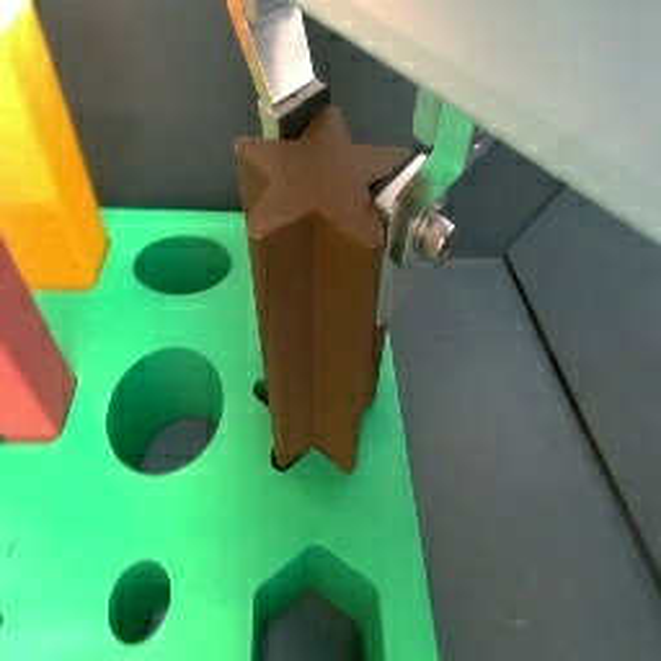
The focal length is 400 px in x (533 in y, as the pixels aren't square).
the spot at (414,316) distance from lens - 0.297 m
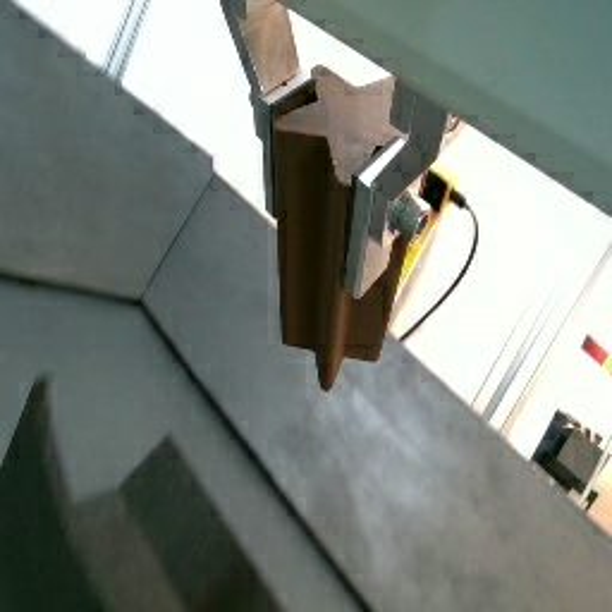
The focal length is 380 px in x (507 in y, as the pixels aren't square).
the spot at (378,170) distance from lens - 0.107 m
